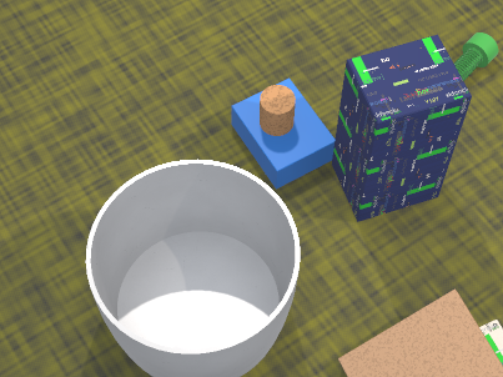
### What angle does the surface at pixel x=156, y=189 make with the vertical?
About 3°

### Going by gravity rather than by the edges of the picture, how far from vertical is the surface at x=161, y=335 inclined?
About 90°

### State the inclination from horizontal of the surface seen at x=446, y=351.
About 23°

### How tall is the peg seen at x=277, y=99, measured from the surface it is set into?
About 0.03 m

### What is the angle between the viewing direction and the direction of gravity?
About 29°

